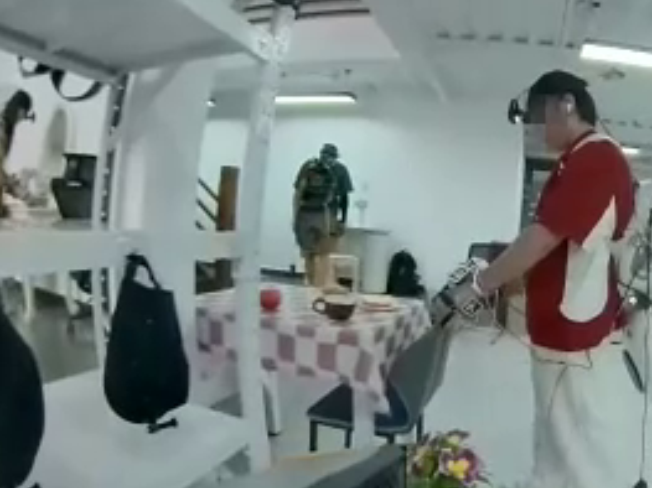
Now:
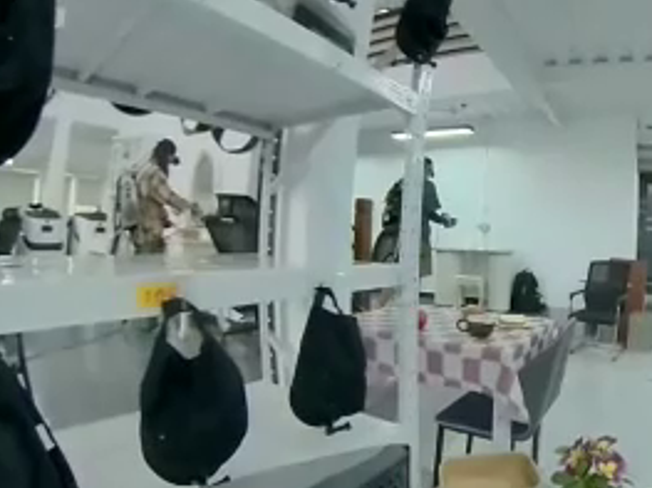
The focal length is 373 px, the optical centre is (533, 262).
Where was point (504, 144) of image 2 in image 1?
[387, 117]
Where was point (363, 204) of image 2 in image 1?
[229, 172]
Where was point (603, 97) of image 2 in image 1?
[494, 78]
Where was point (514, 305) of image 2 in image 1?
[390, 287]
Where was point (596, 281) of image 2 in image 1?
[475, 264]
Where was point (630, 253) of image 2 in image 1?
[512, 237]
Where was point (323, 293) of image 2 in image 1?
[136, 263]
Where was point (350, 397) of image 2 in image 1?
[167, 387]
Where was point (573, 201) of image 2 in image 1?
[456, 182]
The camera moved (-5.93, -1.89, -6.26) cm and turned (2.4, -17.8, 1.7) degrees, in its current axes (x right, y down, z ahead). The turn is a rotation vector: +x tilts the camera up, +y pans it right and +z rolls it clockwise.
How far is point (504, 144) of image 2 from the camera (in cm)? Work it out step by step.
In image 1: (387, 117)
Lens distortion: too large to triangulate
Depth by eye ≈ 456.0 cm
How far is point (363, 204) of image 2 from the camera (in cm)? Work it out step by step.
In image 1: (229, 172)
Lens distortion: too large to triangulate
Depth by eye ≈ 402.5 cm
